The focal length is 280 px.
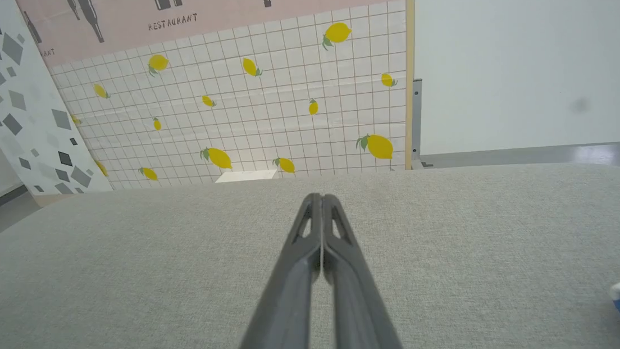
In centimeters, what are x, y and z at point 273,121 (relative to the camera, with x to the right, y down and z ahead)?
(-12.1, -17.8, 93.1)

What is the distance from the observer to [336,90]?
84.6 centimetres

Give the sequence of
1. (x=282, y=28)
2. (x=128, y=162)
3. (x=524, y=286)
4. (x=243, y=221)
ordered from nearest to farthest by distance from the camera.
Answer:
(x=524, y=286) → (x=243, y=221) → (x=282, y=28) → (x=128, y=162)

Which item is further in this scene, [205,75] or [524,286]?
[205,75]

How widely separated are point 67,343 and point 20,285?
5.97 inches

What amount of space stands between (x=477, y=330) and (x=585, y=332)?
0.232 feet

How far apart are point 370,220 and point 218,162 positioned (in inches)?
33.29

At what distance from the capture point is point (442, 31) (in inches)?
34.31

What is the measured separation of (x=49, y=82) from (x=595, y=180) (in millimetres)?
1528

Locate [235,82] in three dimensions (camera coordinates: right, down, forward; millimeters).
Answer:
(-239, -295, 891)

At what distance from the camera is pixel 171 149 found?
1055 millimetres

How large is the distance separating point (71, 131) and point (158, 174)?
38.6 centimetres

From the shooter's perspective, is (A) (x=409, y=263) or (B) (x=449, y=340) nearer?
(B) (x=449, y=340)

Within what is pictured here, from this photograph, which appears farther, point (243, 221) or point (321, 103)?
point (321, 103)

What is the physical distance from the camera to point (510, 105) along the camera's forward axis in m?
0.938

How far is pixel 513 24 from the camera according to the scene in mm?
829

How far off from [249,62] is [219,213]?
61.8 cm

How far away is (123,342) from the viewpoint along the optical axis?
0.226 meters

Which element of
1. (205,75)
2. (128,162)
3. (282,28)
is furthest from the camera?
(128,162)

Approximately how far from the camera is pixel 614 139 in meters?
0.924

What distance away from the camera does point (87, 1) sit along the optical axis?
33.08 inches

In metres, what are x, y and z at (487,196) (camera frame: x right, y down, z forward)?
(0.213, 0.027, 0.328)

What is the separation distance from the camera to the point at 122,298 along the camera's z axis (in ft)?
0.879
